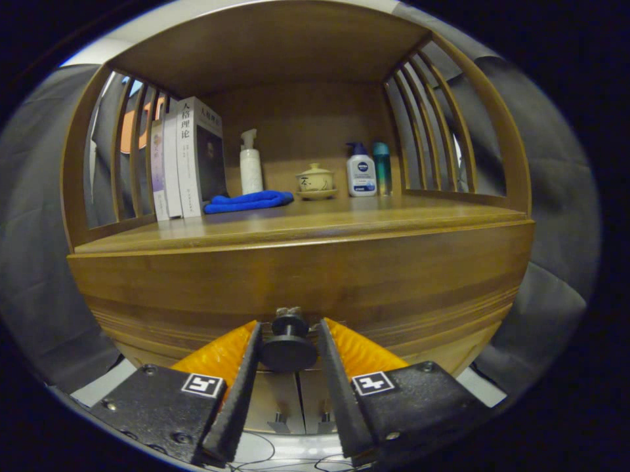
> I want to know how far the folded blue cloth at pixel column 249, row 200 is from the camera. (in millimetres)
332
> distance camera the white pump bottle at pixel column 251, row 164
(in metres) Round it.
0.40
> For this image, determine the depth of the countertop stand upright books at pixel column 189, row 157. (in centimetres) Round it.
29
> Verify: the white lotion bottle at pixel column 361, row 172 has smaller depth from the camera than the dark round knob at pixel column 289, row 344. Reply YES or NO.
NO
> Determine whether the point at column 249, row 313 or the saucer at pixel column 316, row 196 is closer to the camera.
point at column 249, row 313
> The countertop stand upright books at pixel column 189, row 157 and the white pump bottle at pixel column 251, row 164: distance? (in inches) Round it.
6
